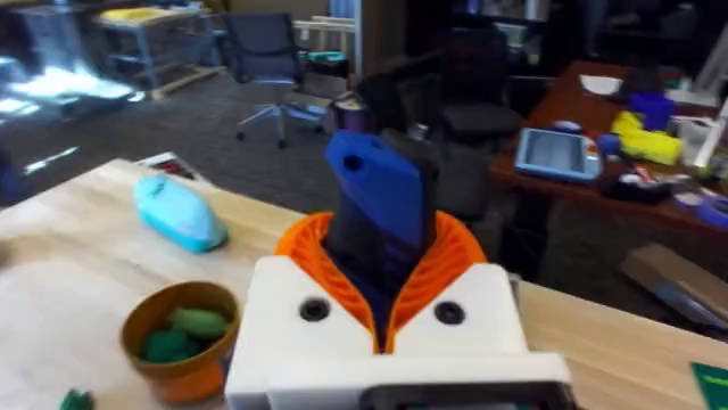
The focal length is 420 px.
From where this photo was taken, how far away is point (39, 19)? Tell me briefly. The distance from the camera to point (39, 19) is 305cm.
farther from camera: point (662, 344) than point (242, 224)? (Y/N) N
Using depth, how far is point (148, 41) from point (29, 161)? Tell me briefly. The distance separating point (148, 41) and point (29, 161) is roughly 148cm.
What's the straight distance from point (462, 345) over to point (143, 155)? Tell me briefly. Going straight from point (462, 345) to point (143, 155) covers 313cm.
